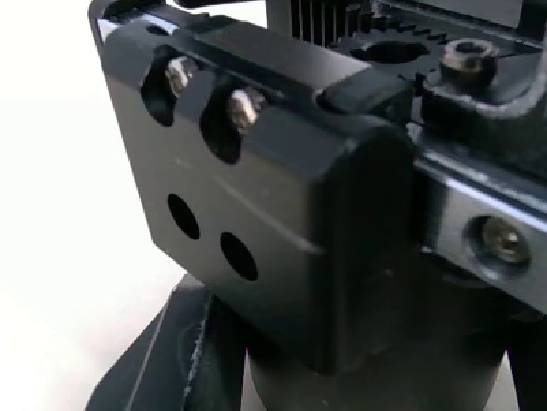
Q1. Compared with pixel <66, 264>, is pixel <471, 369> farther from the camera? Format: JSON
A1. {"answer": false}

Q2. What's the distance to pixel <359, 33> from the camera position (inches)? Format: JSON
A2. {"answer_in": 2.9}

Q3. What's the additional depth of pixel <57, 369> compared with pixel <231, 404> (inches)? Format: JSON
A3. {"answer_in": 1.1}

